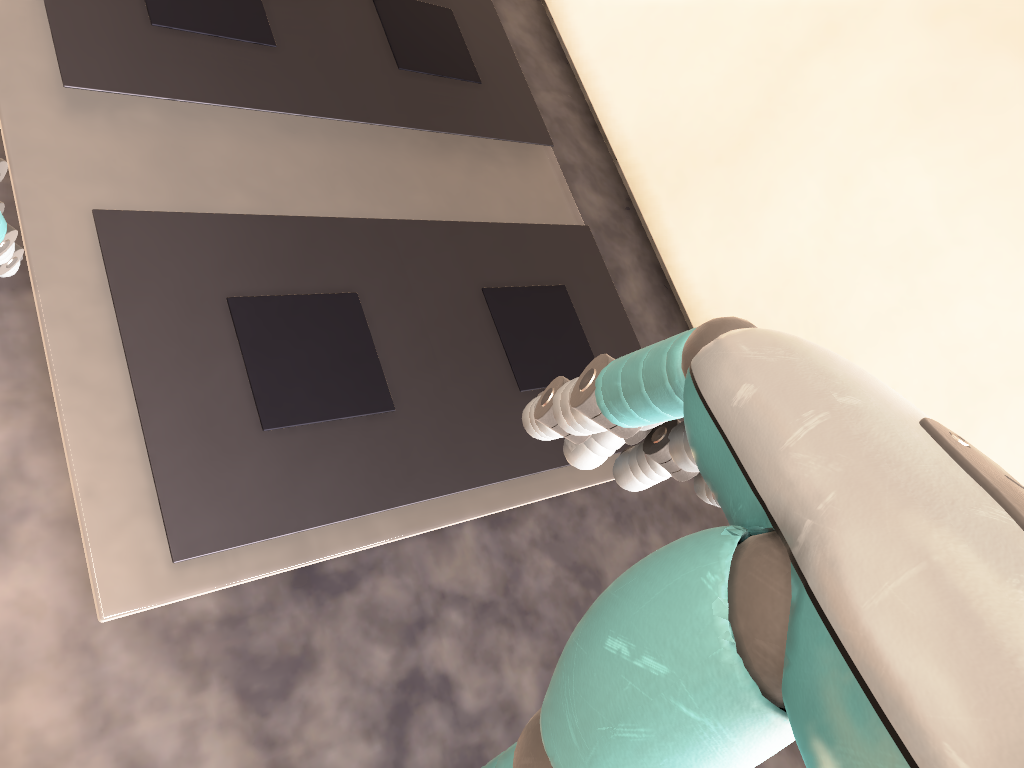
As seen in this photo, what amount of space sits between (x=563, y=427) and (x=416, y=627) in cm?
35.2

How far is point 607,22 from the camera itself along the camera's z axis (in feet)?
2.81

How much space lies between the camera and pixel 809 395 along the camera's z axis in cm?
10.8

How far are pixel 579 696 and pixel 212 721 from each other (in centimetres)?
38.8

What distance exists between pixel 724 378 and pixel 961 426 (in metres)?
0.60

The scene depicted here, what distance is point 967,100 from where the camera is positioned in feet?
1.92

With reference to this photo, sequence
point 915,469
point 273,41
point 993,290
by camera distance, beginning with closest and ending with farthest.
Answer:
1. point 915,469
2. point 993,290
3. point 273,41

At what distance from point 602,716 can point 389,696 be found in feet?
1.37

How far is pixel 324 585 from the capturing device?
0.48 metres

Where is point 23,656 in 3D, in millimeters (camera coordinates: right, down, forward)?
(-251, 140, 384)

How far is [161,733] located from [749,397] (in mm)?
411

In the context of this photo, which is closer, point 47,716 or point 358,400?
point 47,716

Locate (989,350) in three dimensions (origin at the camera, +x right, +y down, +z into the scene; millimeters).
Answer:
(379, -27, 592)

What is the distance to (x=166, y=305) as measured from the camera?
488mm

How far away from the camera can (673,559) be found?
100 millimetres

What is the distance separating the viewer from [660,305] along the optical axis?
813 mm

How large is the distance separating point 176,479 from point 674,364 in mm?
383

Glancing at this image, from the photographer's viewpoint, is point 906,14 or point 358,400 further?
point 906,14

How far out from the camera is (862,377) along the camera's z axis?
0.12 meters

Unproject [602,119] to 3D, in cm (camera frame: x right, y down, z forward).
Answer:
(10.6, -31.1, 87.7)

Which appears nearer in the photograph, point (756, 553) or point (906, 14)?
point (756, 553)

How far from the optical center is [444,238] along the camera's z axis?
0.65 metres

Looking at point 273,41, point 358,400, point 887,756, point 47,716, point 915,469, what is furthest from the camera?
point 273,41
